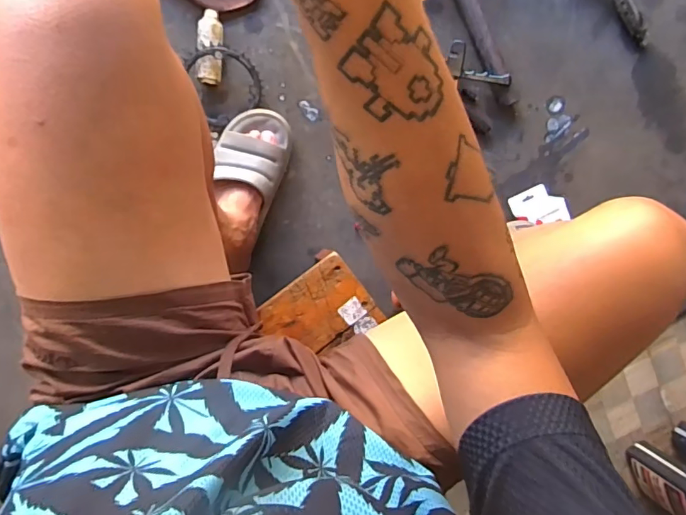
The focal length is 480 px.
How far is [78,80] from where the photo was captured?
0.355 meters

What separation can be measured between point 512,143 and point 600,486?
0.777 m

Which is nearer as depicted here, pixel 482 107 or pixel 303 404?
pixel 303 404

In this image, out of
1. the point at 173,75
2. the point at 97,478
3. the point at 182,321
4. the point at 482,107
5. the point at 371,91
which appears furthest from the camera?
the point at 482,107

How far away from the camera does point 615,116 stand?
0.900 metres

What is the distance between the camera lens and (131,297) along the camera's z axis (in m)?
0.426

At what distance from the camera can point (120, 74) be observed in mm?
366

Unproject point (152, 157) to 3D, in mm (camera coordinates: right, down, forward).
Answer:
(-153, -82, 404)

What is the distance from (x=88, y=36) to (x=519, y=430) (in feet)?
1.239

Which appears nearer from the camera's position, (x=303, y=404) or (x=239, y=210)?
(x=303, y=404)

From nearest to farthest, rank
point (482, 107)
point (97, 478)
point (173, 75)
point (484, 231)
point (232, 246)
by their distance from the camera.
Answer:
point (484, 231)
point (97, 478)
point (173, 75)
point (232, 246)
point (482, 107)

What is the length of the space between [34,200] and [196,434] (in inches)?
8.48

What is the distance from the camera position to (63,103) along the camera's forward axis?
35.7cm

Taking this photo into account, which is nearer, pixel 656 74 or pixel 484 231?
pixel 484 231

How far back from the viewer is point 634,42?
887 millimetres

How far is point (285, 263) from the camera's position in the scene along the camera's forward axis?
34.28 inches

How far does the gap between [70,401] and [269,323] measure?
246 mm

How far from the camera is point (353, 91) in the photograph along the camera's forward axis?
20.7cm

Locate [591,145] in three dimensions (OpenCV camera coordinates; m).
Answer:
(0.498, -0.225, 0.904)

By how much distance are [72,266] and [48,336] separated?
7.6 centimetres

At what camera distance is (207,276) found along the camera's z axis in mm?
491

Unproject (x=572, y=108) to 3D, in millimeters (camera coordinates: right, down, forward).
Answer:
(453, -294, 893)

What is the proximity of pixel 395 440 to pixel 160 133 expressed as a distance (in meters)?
0.335
